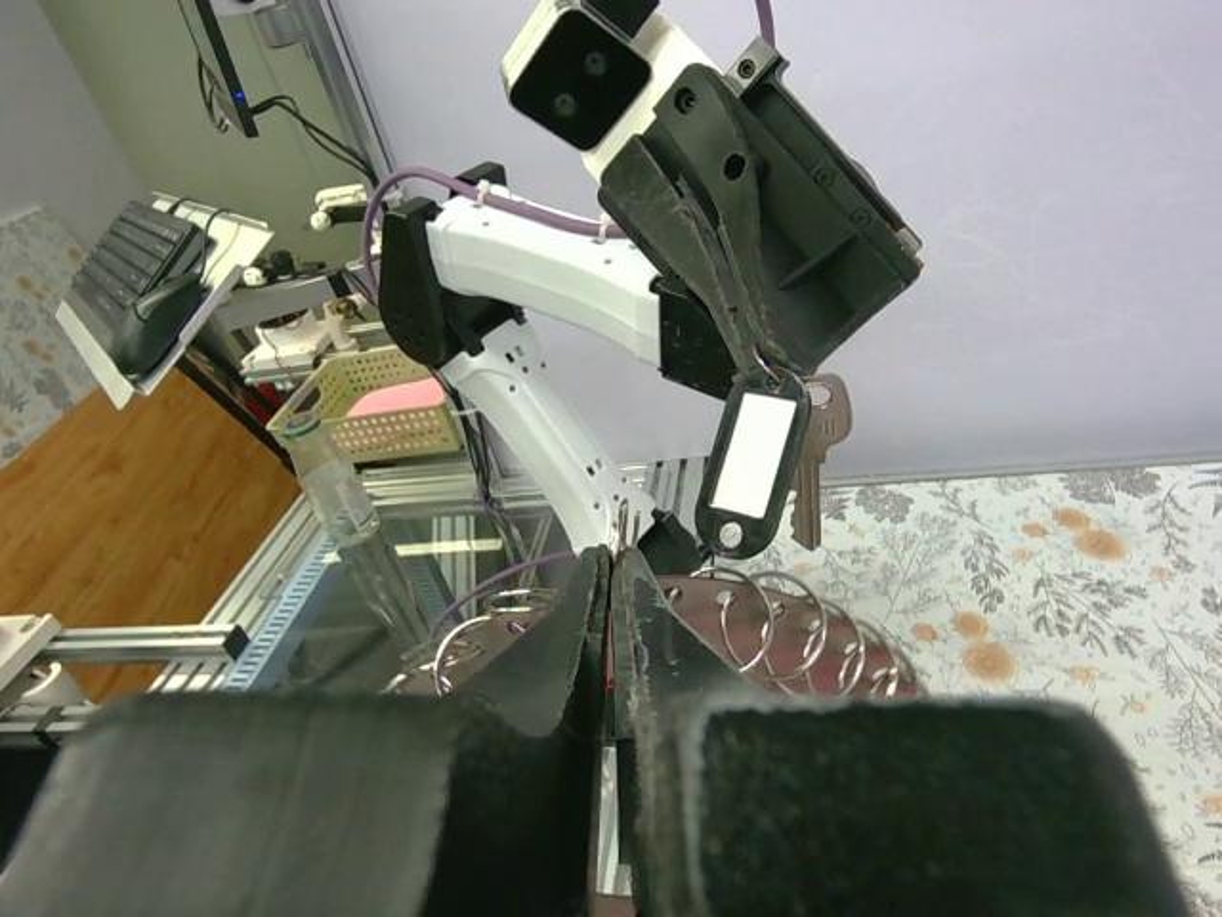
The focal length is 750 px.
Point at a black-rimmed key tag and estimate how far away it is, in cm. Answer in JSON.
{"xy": [766, 419], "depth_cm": 19.0}
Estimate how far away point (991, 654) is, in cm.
61.4
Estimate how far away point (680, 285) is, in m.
0.273
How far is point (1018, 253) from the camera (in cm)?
71.8
